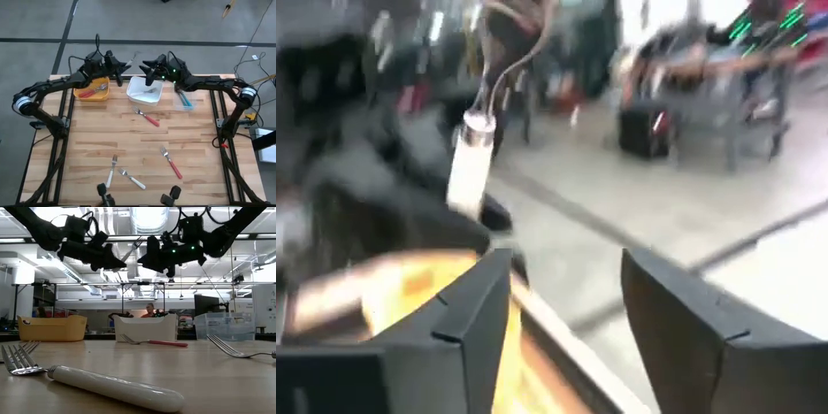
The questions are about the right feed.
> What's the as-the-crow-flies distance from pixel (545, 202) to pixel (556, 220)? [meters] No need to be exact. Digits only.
0.4
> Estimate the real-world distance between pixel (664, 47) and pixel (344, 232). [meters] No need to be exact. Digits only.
3.9
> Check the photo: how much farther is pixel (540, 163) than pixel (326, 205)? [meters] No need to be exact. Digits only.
3.8
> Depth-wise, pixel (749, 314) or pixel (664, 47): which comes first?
pixel (749, 314)
